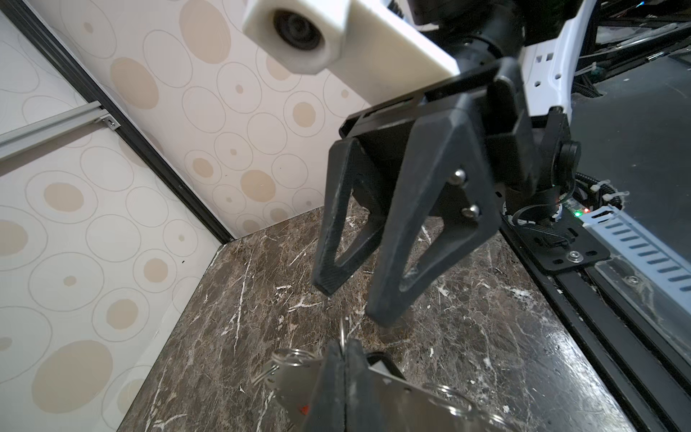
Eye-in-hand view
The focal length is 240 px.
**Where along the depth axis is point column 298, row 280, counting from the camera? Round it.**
19 in

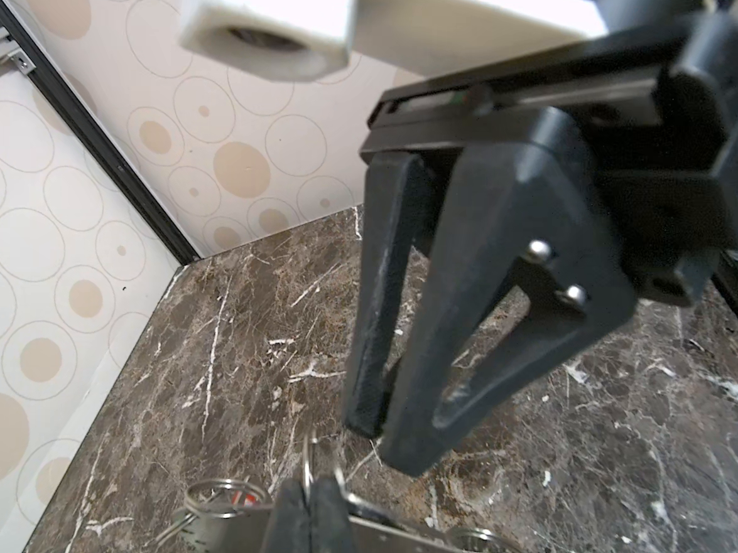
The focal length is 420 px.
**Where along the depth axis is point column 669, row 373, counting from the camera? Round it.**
13 in

